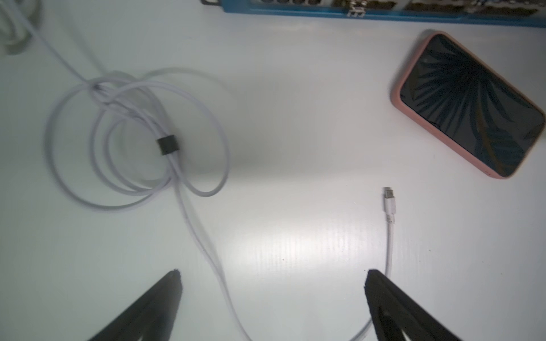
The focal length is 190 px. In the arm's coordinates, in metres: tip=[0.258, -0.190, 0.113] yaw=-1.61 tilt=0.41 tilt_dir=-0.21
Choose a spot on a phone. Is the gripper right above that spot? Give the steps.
Phone: at (450, 93)
Going straight down, the gripper lands at: (265, 214)
Error right in the picture ~ 0.179 m
Error up in the picture ~ 0.112 m
Picture right, in the arm's axes = (cos(yaw), sin(yaw)) = (cos(-1.61), sin(-1.61)) = (-0.039, -0.999)
Picture up, in the arm's axes = (-sin(yaw), cos(yaw)) = (0.999, -0.039)
Move = error right * picture right + error up * picture up = 0.179 * (-0.039, -0.999) + 0.112 * (0.999, -0.039) = (0.105, -0.183) m
Goal = tip + move = (0.258, -0.190) + (0.105, -0.183) = (0.363, -0.373) m
Distance to move = sqrt(0.105**2 + (-0.183)**2) = 0.211 m
Lined up (within 0.02 m)? 0.211 >= 0.02, so no
